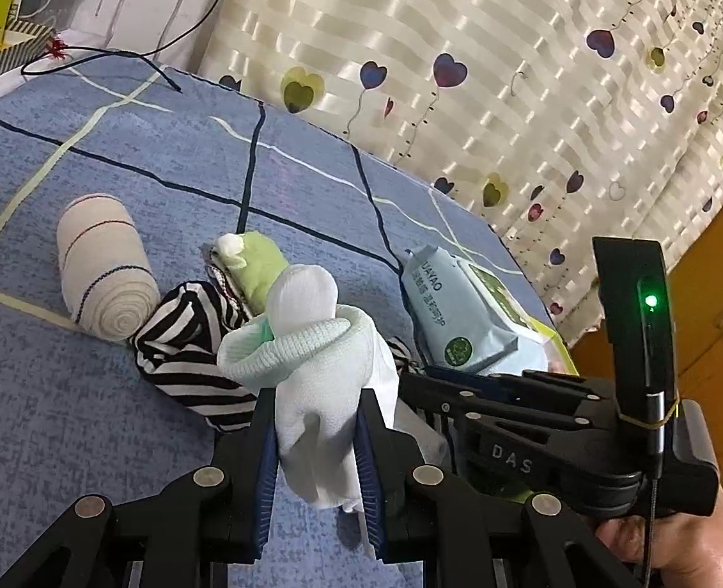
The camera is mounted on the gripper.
1. Point to a white rolled sock.
(315, 377)
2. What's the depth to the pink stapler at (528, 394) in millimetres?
Pink stapler not visible
3. Locate the beige rolled bandage and estimate the distance from the camera (millimetres).
(103, 268), 144mm
4. Give me the direct distance from the surface at (508, 336) to the surface at (509, 21). [millimetres]
593mm
5. Answer this for the image: the heart-patterned curtain at (507, 32) closer to the camera than the surface at (46, 276)? (Y/N)
N
